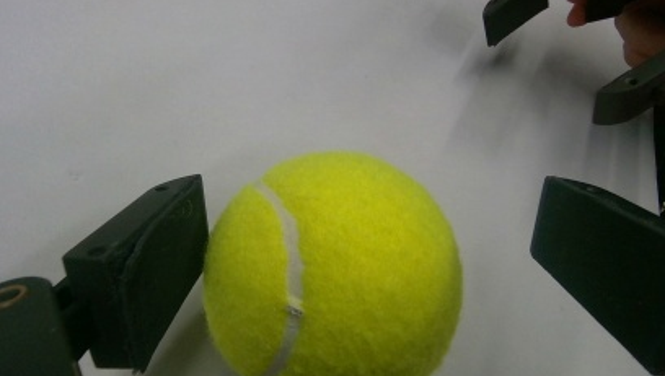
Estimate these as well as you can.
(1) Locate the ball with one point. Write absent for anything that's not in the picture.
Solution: (333, 272)
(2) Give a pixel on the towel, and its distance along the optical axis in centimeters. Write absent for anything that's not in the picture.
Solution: absent
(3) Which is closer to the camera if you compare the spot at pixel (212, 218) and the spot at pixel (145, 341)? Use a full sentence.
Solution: Depth-wise, of the spot at pixel (212, 218) and the spot at pixel (145, 341), the nearer is the spot at pixel (145, 341).
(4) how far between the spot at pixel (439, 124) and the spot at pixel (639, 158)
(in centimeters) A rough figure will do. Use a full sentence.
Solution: The direct distance between the spot at pixel (439, 124) and the spot at pixel (639, 158) works out to 15 cm.
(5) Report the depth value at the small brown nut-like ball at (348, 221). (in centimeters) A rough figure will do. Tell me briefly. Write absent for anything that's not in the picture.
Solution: absent
